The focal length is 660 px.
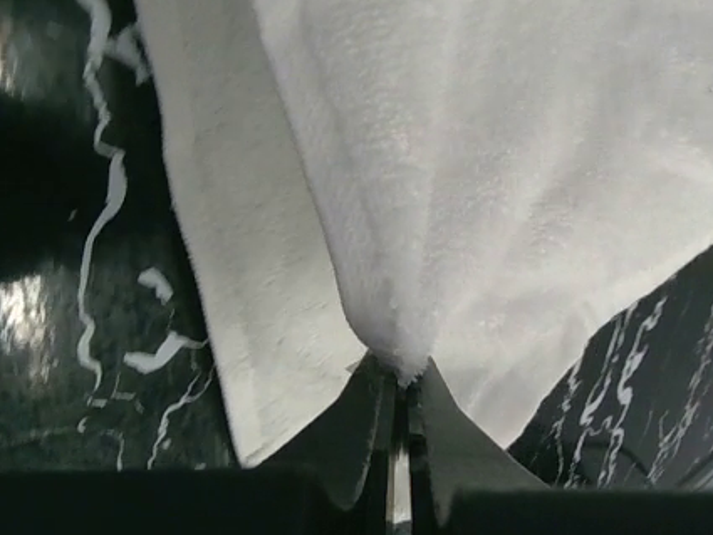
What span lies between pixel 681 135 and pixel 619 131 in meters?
0.031

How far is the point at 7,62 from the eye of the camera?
13.1 cm

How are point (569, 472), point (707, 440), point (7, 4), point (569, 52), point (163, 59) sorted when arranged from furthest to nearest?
point (707, 440), point (569, 472), point (569, 52), point (163, 59), point (7, 4)

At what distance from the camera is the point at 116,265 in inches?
6.34

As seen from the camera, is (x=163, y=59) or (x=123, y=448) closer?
(x=163, y=59)

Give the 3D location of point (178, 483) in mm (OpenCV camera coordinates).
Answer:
(-9, 11, 35)

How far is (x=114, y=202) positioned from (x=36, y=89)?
0.029 m

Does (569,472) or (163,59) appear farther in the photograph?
(569,472)

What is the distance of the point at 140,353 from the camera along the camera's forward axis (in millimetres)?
174

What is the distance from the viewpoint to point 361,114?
0.145 m

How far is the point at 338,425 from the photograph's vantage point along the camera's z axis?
0.096 meters

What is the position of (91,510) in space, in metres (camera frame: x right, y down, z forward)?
(-0.013, 0.012, 0.034)

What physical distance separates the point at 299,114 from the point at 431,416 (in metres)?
0.072

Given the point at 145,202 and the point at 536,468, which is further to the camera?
the point at 536,468

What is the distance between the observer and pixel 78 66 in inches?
5.47

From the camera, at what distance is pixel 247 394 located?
0.199 metres

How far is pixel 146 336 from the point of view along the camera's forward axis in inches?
6.84

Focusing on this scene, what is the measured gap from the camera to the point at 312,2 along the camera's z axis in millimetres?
147

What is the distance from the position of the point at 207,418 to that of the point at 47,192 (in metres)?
0.083

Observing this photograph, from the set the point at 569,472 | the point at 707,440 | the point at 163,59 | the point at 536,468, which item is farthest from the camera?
the point at 707,440

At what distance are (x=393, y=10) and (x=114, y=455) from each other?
0.137 meters

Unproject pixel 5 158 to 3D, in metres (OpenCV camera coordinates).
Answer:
(-0.070, -0.022, 0.137)

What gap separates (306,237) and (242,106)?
44mm
